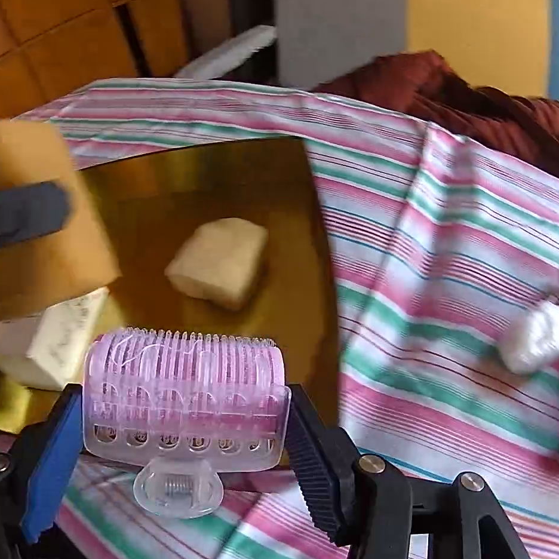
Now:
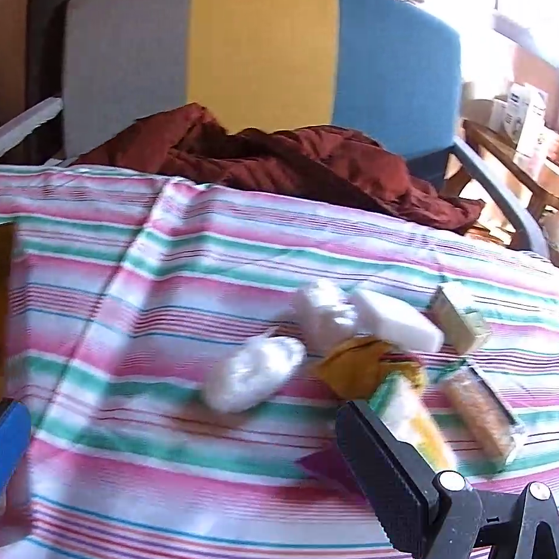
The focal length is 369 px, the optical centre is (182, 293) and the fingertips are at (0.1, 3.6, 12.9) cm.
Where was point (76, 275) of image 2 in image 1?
[361, 203]
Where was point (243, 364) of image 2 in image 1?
[540, 327]
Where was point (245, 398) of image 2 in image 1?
[536, 361]
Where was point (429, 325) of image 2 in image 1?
out of view
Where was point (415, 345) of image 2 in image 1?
out of view
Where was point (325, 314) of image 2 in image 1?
out of view
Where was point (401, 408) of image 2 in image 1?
out of view
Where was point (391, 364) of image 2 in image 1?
out of view
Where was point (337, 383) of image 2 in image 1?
out of view
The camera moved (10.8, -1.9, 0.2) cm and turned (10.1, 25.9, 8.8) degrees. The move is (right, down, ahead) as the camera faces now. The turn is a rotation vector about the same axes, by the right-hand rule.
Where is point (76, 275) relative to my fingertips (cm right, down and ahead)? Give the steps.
Match in image 1: (361, 203)
Lens distortion: too large to triangulate
Depth by eye ≈ 34.7 cm
Right of the camera ≈ -10.3 cm
Down from the camera ≈ -1.8 cm
From the fingertips = (right, down, depth) − fingertips = (-10.3, -1.8, 34.7) − (0.1, 3.6, 12.9) = (-10.4, -5.4, 21.8) cm
Between the fingers? no
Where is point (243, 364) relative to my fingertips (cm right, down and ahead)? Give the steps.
Match in image 1: (540, 327)
Lens distortion: too large to triangulate
Depth by eye ≈ 23.3 cm
Right of the camera ≈ 4.0 cm
Down from the camera ≈ 4.6 cm
From the fingertips = (right, down, depth) − fingertips = (4.0, 4.6, 23.3) − (0.1, 3.6, 12.9) = (3.9, 1.0, 10.4) cm
Between the fingers? no
